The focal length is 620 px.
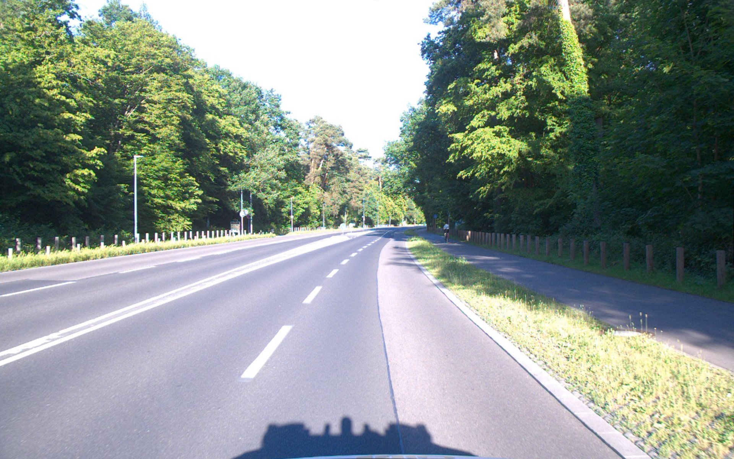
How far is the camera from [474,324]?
31.8ft

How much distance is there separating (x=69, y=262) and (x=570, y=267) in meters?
16.9

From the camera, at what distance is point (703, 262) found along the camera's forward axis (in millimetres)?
14868

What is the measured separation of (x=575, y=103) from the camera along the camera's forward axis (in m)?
28.4

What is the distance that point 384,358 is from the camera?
22.8 feet

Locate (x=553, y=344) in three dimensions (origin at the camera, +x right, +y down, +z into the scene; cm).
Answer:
(230, 144, 785)

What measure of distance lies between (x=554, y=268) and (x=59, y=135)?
24.8 m

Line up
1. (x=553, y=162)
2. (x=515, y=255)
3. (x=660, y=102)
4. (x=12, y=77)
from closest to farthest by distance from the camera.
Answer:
(x=660, y=102), (x=515, y=255), (x=12, y=77), (x=553, y=162)

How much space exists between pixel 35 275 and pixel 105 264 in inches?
190

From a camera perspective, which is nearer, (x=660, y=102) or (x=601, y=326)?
(x=601, y=326)

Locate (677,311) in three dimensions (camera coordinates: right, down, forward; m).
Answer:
(5.13, 1.37, 10.38)

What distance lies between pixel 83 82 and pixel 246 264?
84.1ft

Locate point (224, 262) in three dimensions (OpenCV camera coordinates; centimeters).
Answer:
(-541, 129, 2259)

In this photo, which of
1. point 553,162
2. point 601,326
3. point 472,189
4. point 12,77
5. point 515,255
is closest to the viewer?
point 601,326

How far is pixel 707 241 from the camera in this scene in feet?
49.5

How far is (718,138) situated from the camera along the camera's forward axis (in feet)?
53.5

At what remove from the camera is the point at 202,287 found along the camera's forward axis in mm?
14174

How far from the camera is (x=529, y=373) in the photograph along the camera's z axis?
21.1ft

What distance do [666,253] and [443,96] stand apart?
29004 mm

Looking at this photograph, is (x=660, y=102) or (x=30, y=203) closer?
(x=660, y=102)

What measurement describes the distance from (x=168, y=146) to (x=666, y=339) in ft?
160

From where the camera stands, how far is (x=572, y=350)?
24.3 feet

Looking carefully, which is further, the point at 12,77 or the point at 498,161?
the point at 498,161
